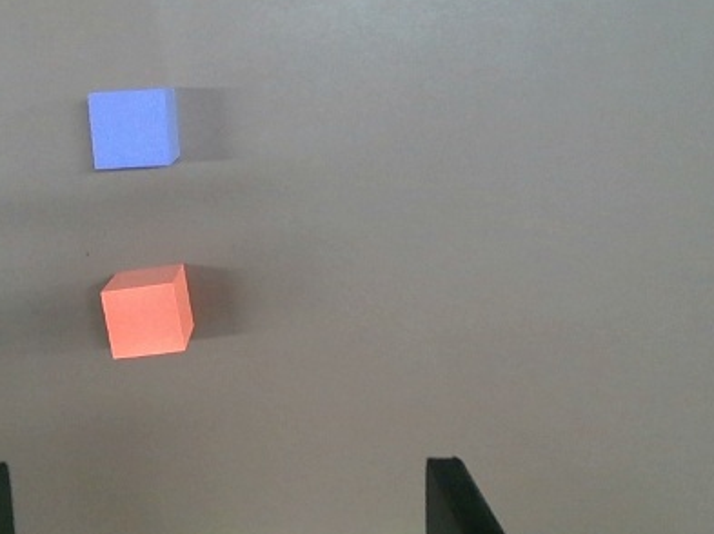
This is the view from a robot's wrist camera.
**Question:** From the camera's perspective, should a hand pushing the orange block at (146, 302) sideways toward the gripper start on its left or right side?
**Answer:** Left

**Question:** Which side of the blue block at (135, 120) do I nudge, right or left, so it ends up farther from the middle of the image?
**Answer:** Right

